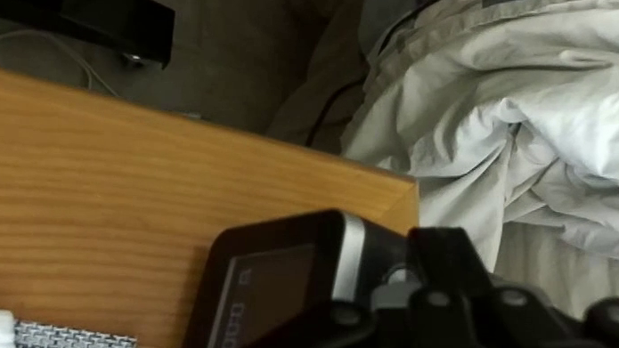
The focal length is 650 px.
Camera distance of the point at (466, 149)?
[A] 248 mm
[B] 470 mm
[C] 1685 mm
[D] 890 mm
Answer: B
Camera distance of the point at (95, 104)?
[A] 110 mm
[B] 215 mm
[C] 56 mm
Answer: B
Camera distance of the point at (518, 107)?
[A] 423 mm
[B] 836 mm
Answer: A
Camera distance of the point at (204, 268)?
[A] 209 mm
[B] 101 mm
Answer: A
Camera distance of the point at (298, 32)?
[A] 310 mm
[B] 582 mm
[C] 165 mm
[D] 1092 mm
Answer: D
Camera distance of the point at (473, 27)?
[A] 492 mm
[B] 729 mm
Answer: A
